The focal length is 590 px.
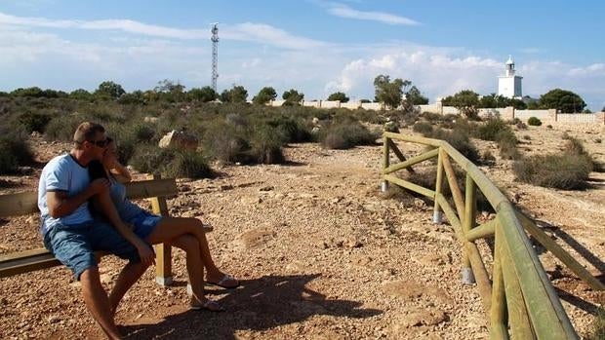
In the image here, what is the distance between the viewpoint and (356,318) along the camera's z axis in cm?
466

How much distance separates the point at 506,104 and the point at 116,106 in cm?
5076

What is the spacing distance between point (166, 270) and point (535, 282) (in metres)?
3.78

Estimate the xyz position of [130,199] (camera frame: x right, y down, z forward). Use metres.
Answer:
(-1.46, 0.25, 4.97)

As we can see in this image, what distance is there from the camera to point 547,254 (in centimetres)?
646

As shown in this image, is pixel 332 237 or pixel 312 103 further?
pixel 312 103

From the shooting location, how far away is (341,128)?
19688 mm

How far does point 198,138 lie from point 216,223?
34.3 ft

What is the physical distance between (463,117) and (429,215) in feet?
127

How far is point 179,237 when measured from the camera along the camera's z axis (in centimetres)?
465

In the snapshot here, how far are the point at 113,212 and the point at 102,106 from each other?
85.6 feet

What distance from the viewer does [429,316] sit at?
4727 millimetres

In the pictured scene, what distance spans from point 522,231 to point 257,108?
3656 centimetres

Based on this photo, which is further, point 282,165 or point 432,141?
point 282,165

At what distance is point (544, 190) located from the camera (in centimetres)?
1084

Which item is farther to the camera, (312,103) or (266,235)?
(312,103)

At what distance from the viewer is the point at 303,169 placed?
1314 cm

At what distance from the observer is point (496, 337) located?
3346mm

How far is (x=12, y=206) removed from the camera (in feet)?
13.7

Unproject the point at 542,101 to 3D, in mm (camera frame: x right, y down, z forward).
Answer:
(32309, -9212, 78938)

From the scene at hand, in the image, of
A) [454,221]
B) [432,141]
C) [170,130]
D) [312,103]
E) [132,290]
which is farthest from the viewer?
[312,103]

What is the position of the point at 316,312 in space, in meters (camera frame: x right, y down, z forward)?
(0.11, 1.15, 4.73)

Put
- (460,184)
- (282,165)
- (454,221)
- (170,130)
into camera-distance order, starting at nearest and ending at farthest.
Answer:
(454,221), (460,184), (282,165), (170,130)
